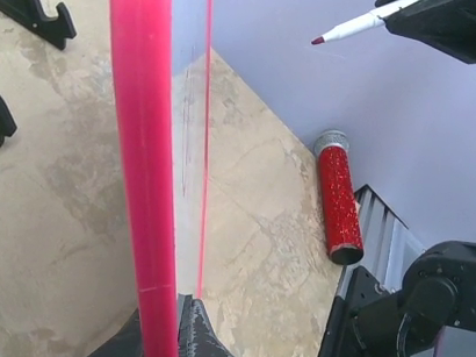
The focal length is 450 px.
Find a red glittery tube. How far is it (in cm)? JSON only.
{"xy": [331, 145], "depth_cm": 64.8}
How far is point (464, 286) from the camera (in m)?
0.381
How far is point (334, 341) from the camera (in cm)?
46.2
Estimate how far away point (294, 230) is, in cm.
53.0
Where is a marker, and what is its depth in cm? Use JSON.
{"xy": [372, 20], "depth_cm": 25.2}
